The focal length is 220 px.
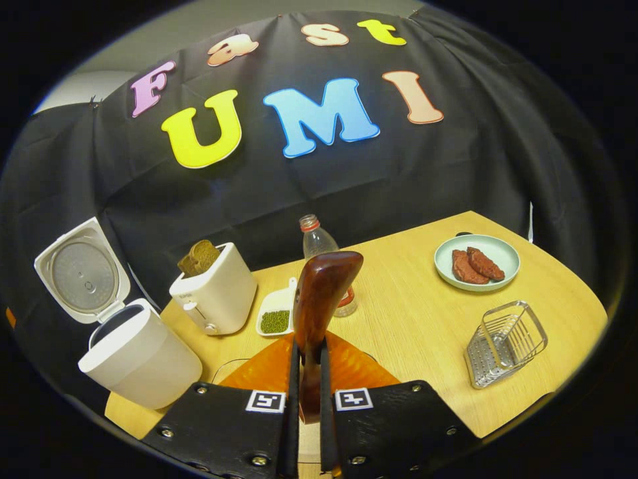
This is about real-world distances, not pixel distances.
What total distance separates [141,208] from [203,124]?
1.670 feet

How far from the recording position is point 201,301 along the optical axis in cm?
37.8

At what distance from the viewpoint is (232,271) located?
495mm

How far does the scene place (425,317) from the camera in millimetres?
340

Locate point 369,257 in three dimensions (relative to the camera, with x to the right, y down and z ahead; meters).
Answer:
(0.146, 0.060, 0.608)

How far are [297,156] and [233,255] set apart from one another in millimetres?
456

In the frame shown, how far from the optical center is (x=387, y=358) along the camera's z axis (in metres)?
0.285

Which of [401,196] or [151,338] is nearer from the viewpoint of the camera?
[151,338]

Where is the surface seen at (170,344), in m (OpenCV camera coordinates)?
(-0.249, 0.202, 0.256)

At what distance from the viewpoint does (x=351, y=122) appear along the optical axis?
0.679 metres

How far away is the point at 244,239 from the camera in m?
0.815

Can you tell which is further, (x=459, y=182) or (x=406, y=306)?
(x=459, y=182)

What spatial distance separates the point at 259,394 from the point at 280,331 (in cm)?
37.6

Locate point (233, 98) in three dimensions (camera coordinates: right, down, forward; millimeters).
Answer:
(-322, -629, 615)

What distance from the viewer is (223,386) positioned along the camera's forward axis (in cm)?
6.3

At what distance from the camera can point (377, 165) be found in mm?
733

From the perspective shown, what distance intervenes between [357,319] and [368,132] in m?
0.701

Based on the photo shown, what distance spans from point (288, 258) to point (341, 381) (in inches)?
30.97

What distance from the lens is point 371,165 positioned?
0.735 meters

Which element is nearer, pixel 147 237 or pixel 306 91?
pixel 306 91

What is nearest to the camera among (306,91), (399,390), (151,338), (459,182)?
(399,390)

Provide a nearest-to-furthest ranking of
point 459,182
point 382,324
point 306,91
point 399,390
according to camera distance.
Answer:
point 399,390 < point 382,324 < point 306,91 < point 459,182

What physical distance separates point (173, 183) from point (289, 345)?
88.9 cm
